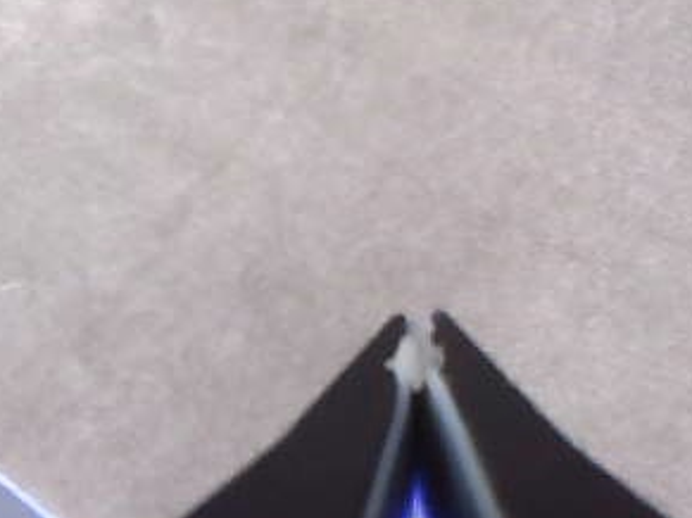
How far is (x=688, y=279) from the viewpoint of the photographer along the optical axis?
26.6 centimetres

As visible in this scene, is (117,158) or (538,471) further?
(117,158)

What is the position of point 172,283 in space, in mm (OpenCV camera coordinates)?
(-50, 7, 315)

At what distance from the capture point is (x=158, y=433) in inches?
11.88

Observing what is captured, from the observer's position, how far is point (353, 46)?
12.65 inches

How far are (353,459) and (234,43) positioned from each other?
10.15 inches

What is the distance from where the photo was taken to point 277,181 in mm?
315

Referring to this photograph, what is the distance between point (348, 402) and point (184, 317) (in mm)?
208

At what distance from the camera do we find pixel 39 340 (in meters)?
0.324

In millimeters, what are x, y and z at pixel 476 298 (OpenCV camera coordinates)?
(34, 10, 283)

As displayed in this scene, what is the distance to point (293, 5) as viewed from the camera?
0.334 m

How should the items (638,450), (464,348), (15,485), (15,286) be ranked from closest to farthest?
(464,348)
(638,450)
(15,485)
(15,286)

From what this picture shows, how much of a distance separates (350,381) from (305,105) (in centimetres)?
21.7

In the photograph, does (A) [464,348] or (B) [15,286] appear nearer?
(A) [464,348]

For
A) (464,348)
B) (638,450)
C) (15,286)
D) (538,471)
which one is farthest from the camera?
(15,286)

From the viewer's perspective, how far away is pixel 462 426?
0.102 meters

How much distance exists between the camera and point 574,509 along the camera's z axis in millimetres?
87

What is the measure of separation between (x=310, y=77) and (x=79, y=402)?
11.4 cm

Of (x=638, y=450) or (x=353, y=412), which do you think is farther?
(x=638, y=450)

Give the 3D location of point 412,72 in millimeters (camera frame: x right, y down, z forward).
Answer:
(19, -55, 312)

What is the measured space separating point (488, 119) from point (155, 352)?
114mm

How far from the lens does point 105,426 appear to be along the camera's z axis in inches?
12.11

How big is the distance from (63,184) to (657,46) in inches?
7.28
